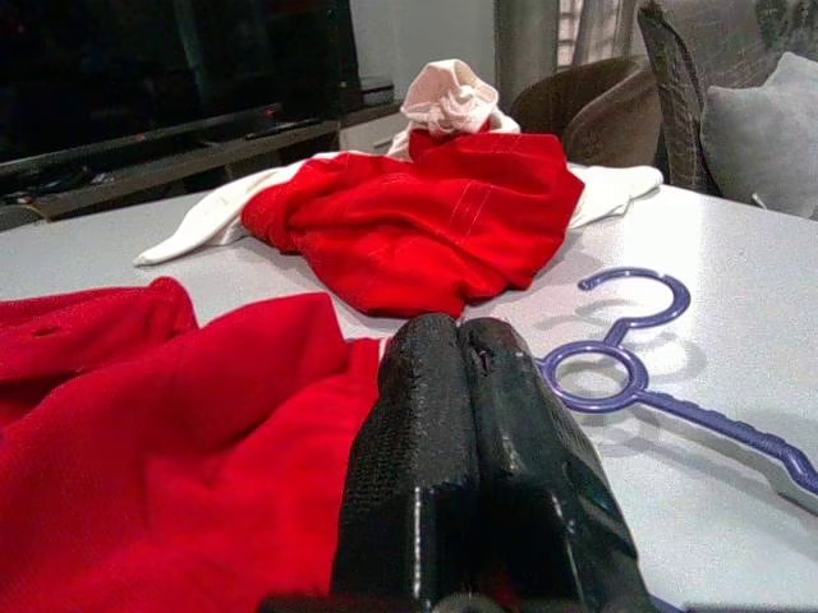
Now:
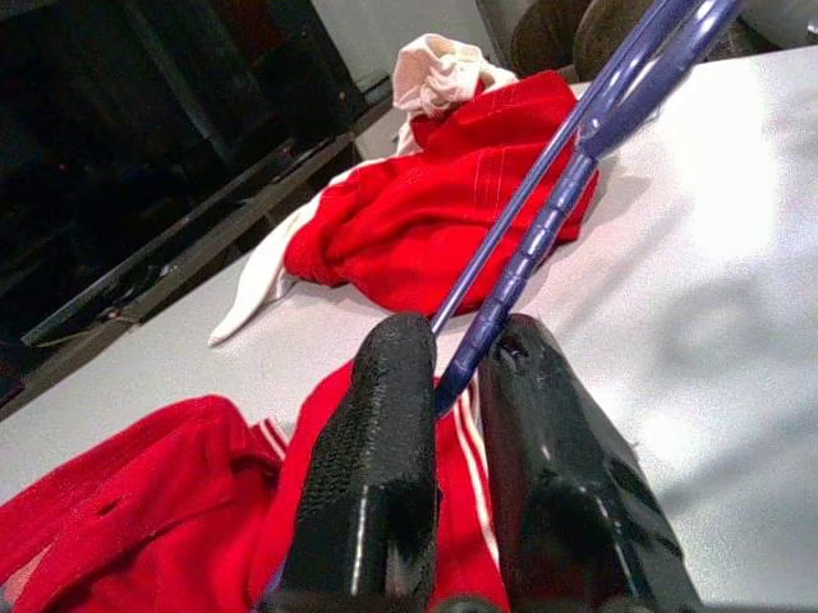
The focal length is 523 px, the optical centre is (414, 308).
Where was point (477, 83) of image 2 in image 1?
[485, 121]
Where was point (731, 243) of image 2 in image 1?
[654, 337]
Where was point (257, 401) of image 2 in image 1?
hidden
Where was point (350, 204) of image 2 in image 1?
[329, 183]
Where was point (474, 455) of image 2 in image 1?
hidden
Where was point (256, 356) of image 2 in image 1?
hidden
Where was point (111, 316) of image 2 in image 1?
[20, 201]
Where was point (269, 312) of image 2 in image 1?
[208, 254]
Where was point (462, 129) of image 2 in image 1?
[458, 155]
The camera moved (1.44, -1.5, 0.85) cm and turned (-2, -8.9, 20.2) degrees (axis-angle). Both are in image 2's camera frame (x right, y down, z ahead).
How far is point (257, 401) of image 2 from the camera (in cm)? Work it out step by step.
Same point in image 1: hidden, so can't triangulate
Depth ≈ 36.6 cm
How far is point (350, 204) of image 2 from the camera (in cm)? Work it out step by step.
Same point in image 1: (329, 183)
Lens distortion: small
Without the rotation = (329, 183) rotated by (2, 8.9, -20.2) degrees = (368, 189)
Shift in x = 368 - 350 = 18 px
Pixels from centre = 368 - 414 = -46 px
Depth = (focal length · move right - pixels from centre · move ahead) / shift = (523 · 1.44 - (-46) · 0.85) / 18 = (753.12 - (-39.1)) / 18 = 792.22 / 18 = 44.0 cm
